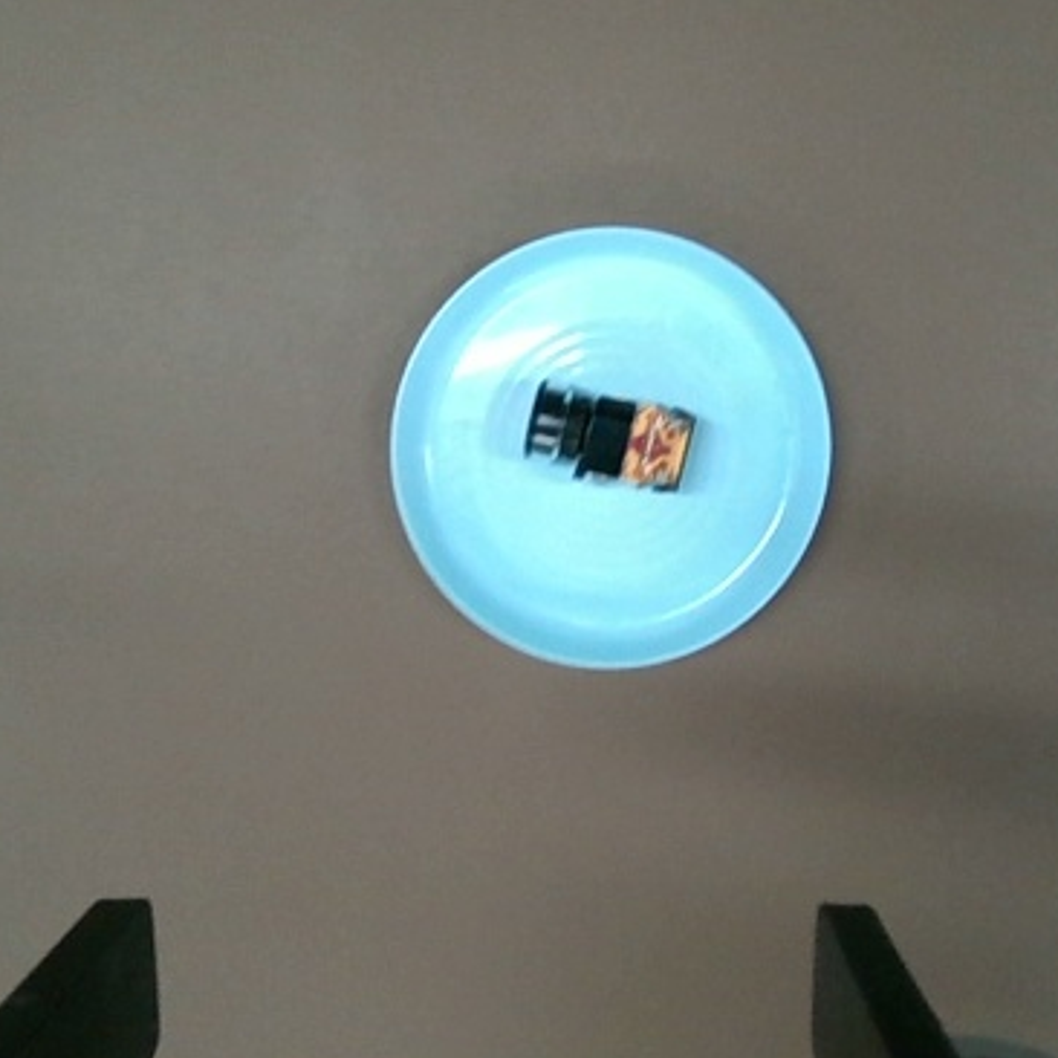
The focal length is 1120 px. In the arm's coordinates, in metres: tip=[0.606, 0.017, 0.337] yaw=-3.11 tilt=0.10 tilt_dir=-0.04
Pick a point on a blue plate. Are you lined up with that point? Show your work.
Blue plate: pixel (594, 573)
Where the gripper would land: (610, 621)
Error right in the picture ≈ -0.007 m
Error up in the picture ≈ 0.021 m
Picture right, in the arm's axes = (cos(yaw), sin(yaw)) = (cos(-3.11), sin(-3.11)) = (-1.000, -0.032)
Picture up, in the arm's axes = (-sin(yaw), cos(yaw)) = (0.032, -1.000)
Move = error right × picture right + error up × picture up = -0.007 × (-1.000, -0.032) + 0.021 × (0.032, -1.000) = (0.008, -0.021) m
Goal = tip + move = (0.606, 0.017) + (0.008, -0.021) = (0.614, -0.004) m
Length of the move = √(0.008² + (-0.021)²) = 0.022 m
Lined up (within 0.02 m)? 0.022 ≥ 0.02, so no
